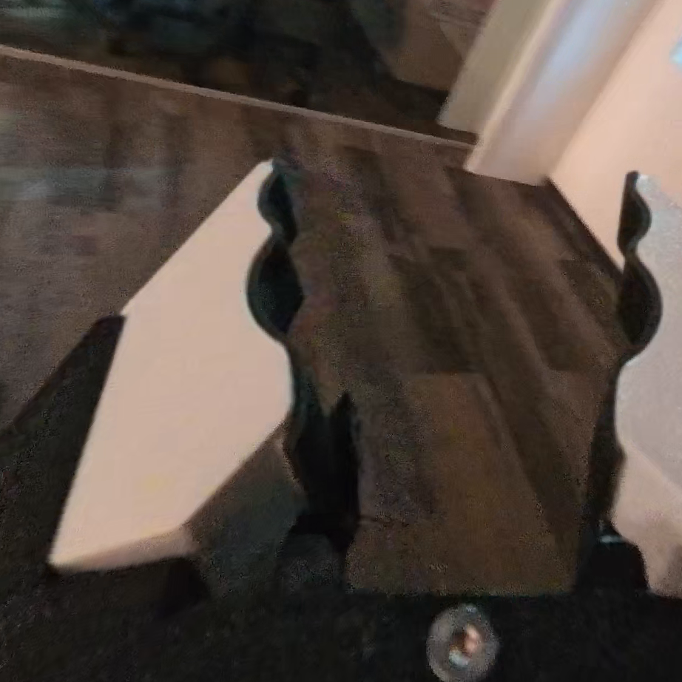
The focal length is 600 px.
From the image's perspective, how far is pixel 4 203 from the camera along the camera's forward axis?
1467 mm

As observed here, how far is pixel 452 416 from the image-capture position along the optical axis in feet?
4.75

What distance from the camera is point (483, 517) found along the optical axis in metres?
1.30

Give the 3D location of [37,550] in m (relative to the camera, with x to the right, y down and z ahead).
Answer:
(-0.029, 0.019, 0.072)

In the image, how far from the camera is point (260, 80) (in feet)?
7.11

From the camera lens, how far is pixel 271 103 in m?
2.12

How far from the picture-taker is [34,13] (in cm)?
199.9

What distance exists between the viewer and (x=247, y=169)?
6.004 ft

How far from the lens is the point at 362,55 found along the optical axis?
100.77 inches

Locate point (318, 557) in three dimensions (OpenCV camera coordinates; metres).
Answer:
(-0.001, 0.021, 0.067)

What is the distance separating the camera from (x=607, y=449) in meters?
0.07

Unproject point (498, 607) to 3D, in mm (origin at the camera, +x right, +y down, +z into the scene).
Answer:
(15, 23, 55)
